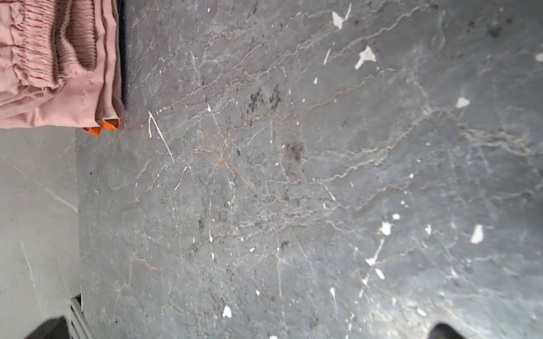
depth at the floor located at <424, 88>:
14.7 cm
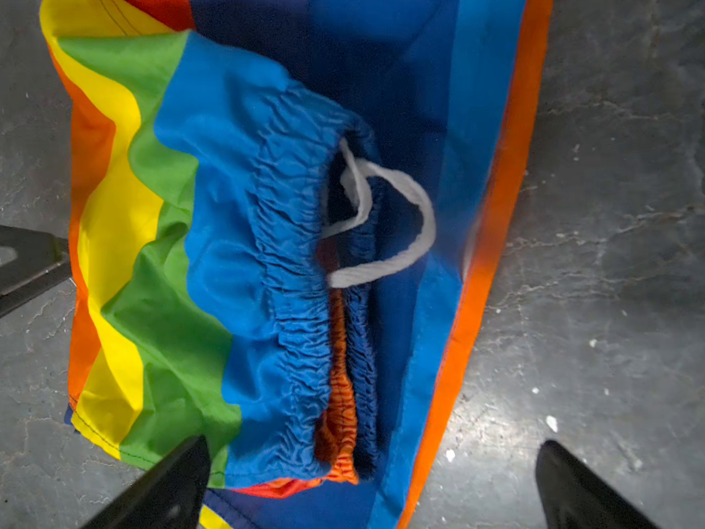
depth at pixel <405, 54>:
14.3 cm
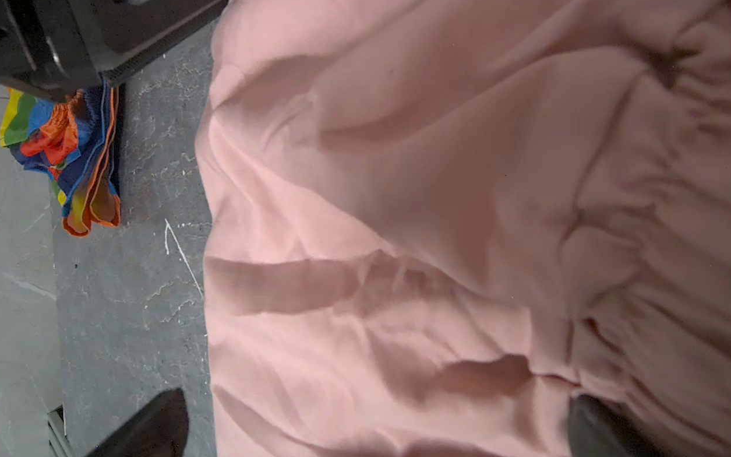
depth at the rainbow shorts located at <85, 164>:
32.4 cm
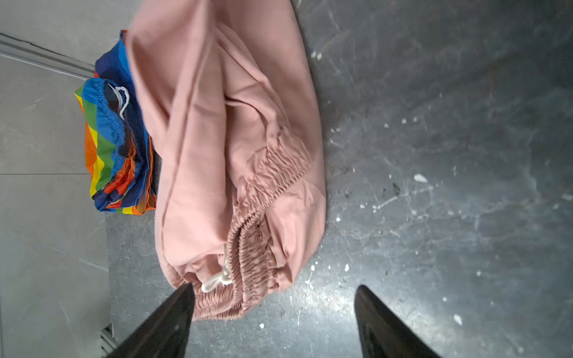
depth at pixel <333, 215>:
20.5 cm
